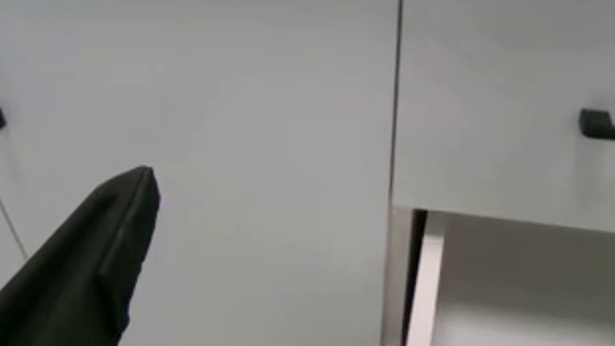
how far away is the spot at pixel (528,86) from the spot at pixel (4,88)
A) 25.2 cm B) 41.9 cm C) 15.1 cm
B)
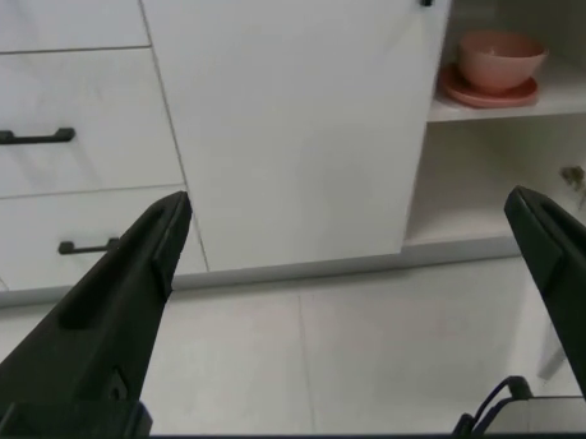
how far away is the spot at pixel (18,289) from the spot at pixel (476,234)
A) 171.3 cm B) 20.7 cm C) 84.6 cm D) 41.8 cm
C)
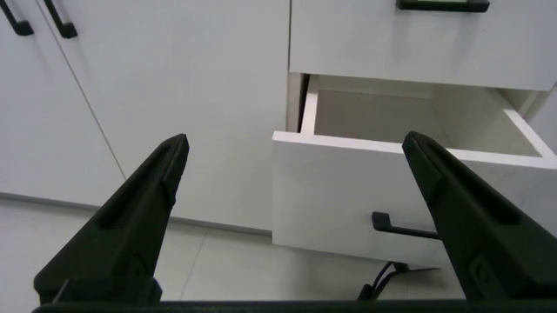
how far away is the spot at pixel (114,44) from the spot at pixel (238,97)
A) 43.3 cm B) 21.0 cm
B)
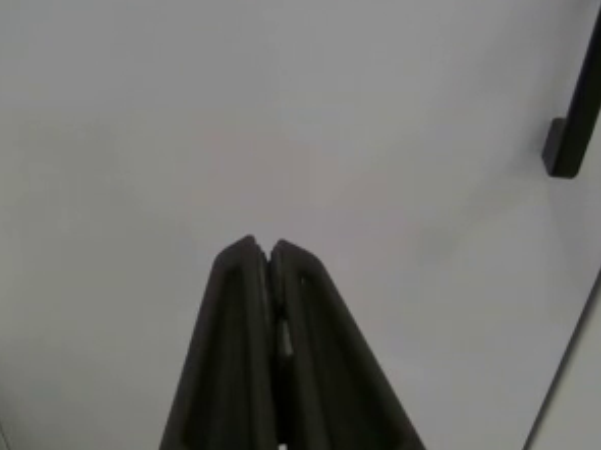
how far away is the spot at pixel (84,43) from the spot at pixel (551,412)
A) 16.7 cm B) 32.4 cm
B)
